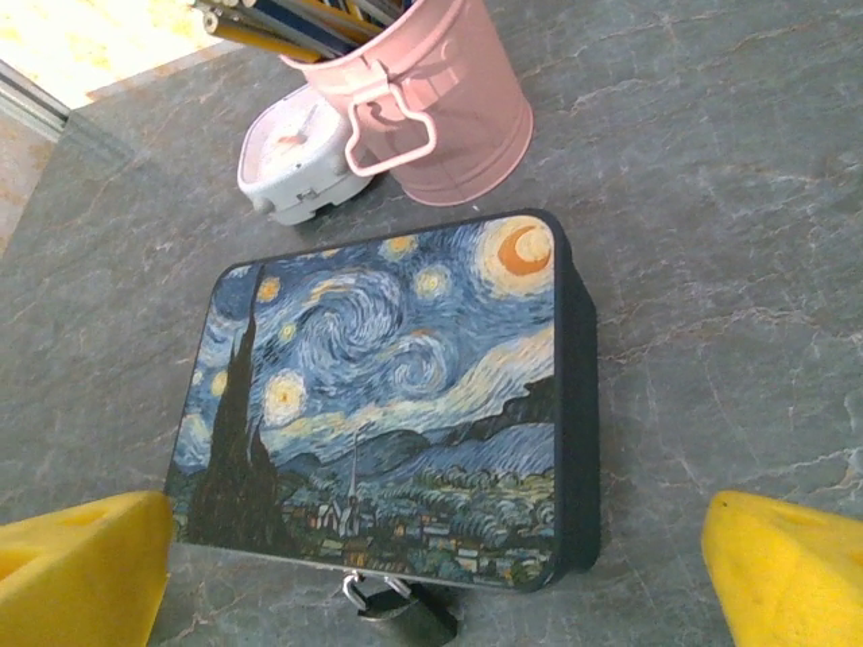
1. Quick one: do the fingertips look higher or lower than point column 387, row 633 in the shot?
Higher.
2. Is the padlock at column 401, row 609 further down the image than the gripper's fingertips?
Yes.
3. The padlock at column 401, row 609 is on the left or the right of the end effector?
Left.
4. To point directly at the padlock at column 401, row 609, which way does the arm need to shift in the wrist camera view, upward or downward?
Down.
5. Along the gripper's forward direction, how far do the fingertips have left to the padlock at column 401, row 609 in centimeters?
6.7 centimeters.
